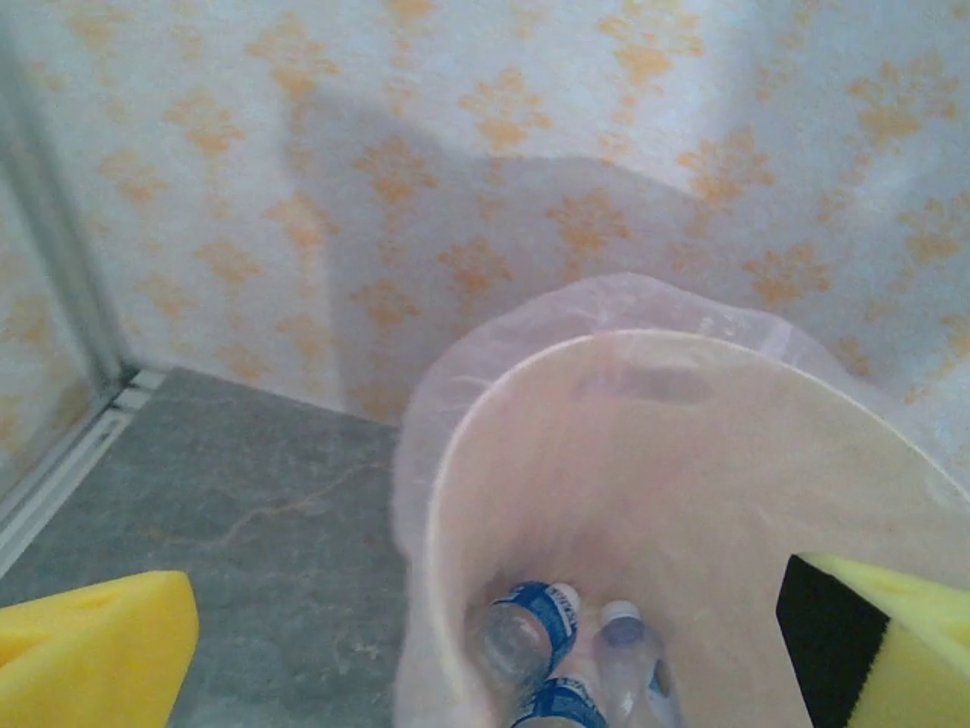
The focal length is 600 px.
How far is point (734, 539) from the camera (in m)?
0.393
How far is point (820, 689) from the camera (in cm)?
8.4
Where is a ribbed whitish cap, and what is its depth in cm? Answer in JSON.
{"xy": [614, 610], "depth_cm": 49.8}
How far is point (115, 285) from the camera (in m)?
0.566
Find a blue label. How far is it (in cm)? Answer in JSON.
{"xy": [543, 599], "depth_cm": 44.7}
